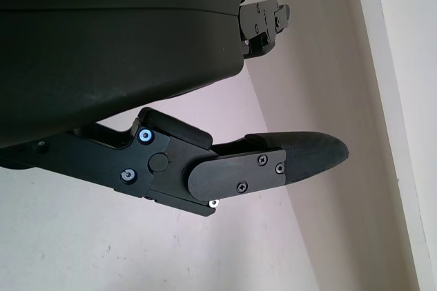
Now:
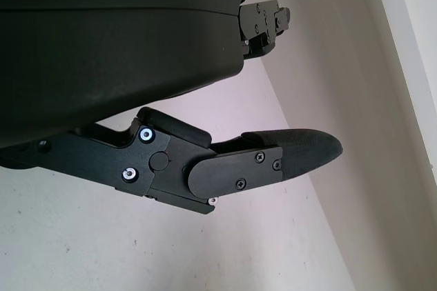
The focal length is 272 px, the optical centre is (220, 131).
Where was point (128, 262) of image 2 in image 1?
[101, 267]
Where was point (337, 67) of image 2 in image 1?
[320, 81]
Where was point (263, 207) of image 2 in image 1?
[236, 214]
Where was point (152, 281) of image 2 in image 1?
[123, 285]
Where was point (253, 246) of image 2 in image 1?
[223, 251]
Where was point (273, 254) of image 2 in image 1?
[243, 259]
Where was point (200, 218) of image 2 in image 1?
[175, 225]
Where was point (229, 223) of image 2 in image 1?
[202, 229]
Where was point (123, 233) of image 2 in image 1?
[99, 239]
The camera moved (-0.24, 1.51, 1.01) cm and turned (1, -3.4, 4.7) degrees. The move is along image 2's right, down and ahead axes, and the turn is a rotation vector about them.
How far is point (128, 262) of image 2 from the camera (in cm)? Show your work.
In image 1: (101, 267)
Lens distortion: small
Corrected for the turn = (101, 267) rotated by (-1, 3.4, -4.7) degrees = (130, 278)
Parallax in y = 278 − 262 = 16 px
Pixels from centre = 278 − 131 = 147 px
Depth = (focal length × move down − pixels from centre × move ahead) / parallax = (272 × 1.51 − 147 × 1.01) / 16 = (410.72 − 148.47) / 16 = 262.25 / 16 = 16.4 cm
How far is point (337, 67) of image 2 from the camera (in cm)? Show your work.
In image 1: (320, 81)
Lens distortion: small
Corrected for the turn = (320, 81) rotated by (-1, 3.4, -4.7) degrees = (334, 76)
Parallax in y = 76 − 67 = 9 px, too small to triangulate
Depth by eye ≈ 51.4 cm
